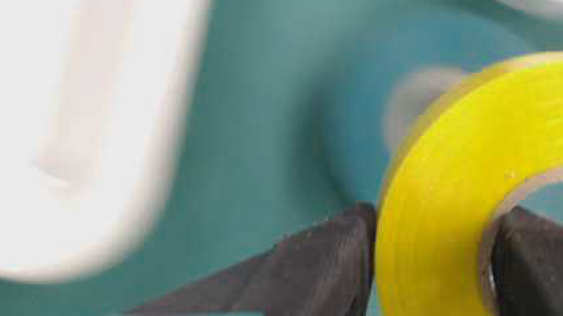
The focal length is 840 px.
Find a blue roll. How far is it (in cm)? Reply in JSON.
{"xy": [414, 57], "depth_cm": 24.7}
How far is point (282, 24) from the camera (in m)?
0.257
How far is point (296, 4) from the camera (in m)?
0.258
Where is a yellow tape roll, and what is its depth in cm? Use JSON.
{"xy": [538, 119], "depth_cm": 12.0}
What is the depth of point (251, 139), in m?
0.252
